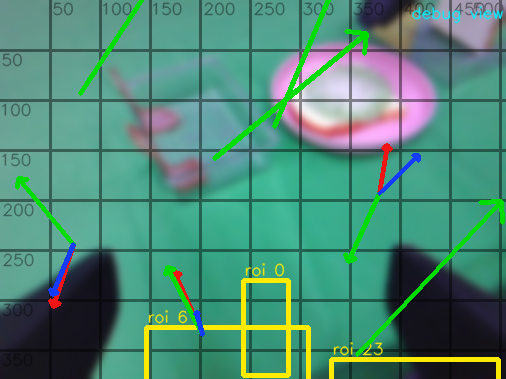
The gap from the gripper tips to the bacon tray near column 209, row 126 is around 16 inches.
